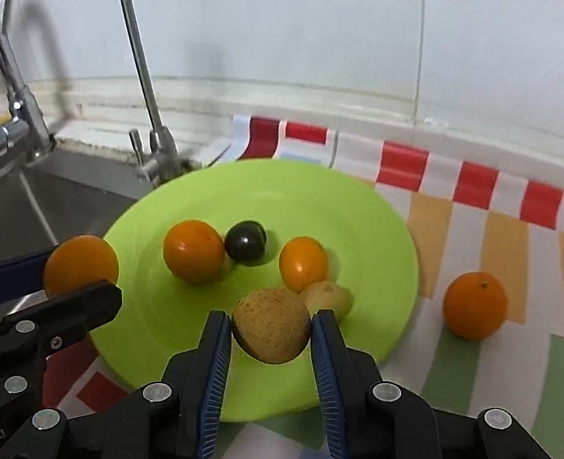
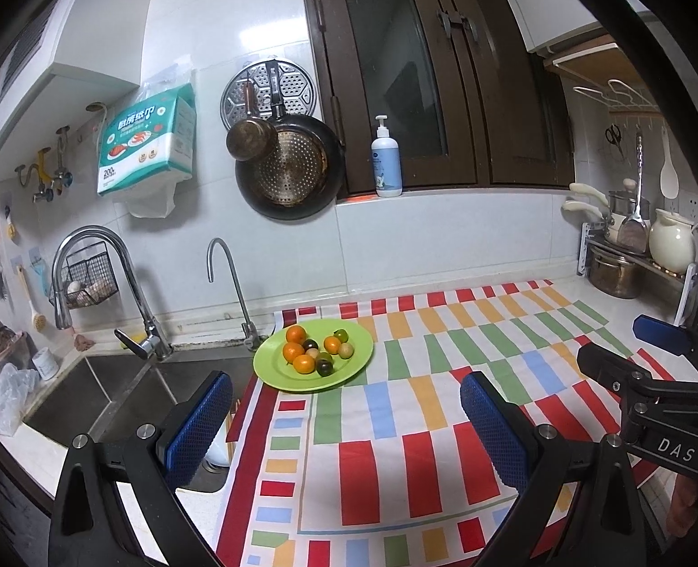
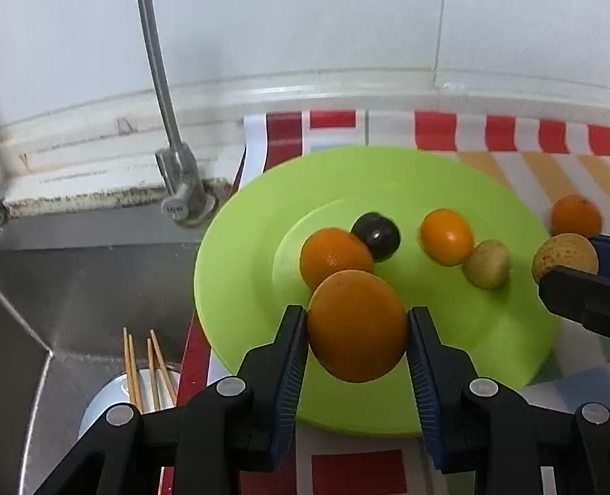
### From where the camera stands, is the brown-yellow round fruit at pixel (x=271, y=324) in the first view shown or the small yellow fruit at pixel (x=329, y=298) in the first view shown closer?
The brown-yellow round fruit

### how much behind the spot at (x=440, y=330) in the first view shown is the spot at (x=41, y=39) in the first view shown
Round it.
About 9 inches

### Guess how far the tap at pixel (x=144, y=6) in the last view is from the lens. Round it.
About 7 inches

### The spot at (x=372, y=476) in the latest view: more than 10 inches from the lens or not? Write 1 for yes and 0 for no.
0

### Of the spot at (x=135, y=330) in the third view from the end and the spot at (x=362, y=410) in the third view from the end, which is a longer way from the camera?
The spot at (x=135, y=330) in the third view from the end

